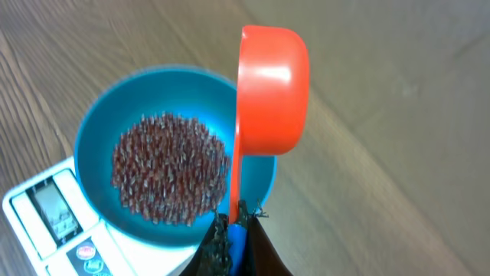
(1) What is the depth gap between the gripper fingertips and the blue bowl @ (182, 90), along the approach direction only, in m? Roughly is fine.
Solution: Approximately 0.19 m.
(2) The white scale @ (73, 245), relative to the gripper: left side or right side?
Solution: Left.
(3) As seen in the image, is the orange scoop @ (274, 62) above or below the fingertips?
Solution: Above.
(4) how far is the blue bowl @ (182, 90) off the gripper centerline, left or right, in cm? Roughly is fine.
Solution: Left: 7 cm.
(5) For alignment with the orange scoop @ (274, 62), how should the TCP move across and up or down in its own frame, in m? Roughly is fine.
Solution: Right: 0.01 m, then up: 0.06 m.
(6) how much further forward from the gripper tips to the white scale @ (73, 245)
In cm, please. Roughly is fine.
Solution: Approximately 9 cm.
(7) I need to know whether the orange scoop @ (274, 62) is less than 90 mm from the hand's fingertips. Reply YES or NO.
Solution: YES.
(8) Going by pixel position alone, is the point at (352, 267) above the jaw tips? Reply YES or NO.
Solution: NO.
